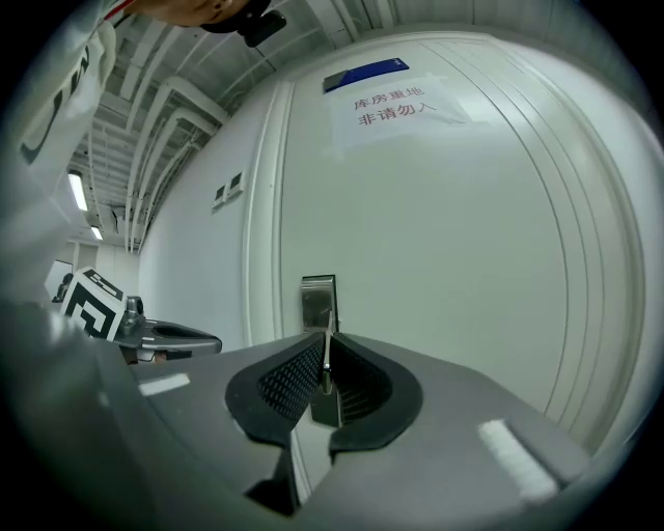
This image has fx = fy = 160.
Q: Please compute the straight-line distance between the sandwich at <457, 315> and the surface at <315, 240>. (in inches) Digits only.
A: not in this picture
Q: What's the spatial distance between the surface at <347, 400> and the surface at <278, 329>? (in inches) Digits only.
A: 10.9
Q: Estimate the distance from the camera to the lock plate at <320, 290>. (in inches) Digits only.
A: 10.9
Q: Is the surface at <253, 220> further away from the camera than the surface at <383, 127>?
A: yep
